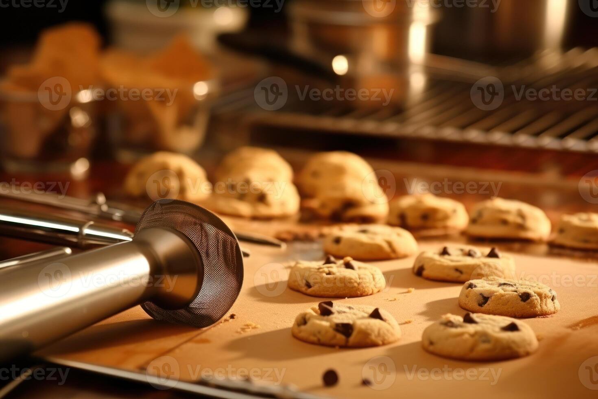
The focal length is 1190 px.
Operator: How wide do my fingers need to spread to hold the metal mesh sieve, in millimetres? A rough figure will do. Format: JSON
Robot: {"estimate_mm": 64}
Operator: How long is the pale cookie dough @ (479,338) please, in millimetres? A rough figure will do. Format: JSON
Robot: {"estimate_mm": 62}
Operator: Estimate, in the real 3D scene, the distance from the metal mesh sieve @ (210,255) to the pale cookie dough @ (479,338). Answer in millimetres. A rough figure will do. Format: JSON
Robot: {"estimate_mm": 155}
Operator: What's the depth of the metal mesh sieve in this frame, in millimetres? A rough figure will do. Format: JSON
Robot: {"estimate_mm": 667}
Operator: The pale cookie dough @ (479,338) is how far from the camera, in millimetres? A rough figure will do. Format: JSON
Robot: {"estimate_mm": 639}
